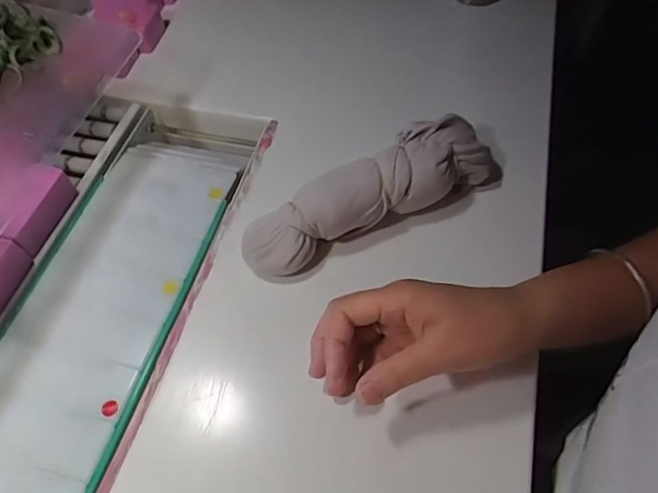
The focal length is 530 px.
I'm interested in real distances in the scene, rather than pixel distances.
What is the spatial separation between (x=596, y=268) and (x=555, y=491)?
15.5 cm

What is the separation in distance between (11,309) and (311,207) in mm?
242

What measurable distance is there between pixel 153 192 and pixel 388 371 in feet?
0.851

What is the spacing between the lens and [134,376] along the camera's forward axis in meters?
0.367

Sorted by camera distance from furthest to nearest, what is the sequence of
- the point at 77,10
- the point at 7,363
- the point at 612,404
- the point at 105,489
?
the point at 77,10, the point at 7,363, the point at 105,489, the point at 612,404

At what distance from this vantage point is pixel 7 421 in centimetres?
35.0

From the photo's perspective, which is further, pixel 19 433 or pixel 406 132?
pixel 406 132

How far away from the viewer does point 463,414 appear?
0.351 metres

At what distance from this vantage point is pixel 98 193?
45.2 centimetres

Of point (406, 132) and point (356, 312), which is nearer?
point (356, 312)

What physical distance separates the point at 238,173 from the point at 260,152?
3.2 cm

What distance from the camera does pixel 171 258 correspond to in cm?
41.7

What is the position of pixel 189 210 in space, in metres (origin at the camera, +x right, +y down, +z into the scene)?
(-0.118, -0.030, 0.442)

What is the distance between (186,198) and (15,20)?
7.67 inches

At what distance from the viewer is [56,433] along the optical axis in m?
0.345

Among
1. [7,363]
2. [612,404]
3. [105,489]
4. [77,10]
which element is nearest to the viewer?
[612,404]

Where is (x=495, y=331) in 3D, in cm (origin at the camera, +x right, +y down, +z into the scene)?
(10.0, 5.1, 31.8)

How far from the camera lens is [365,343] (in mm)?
370

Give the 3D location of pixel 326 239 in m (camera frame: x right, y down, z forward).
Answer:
(-0.002, -0.005, 0.414)

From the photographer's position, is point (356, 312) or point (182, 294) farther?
point (182, 294)

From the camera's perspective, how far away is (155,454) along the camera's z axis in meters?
0.591

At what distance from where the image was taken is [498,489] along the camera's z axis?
0.621 m

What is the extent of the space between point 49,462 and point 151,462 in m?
0.270
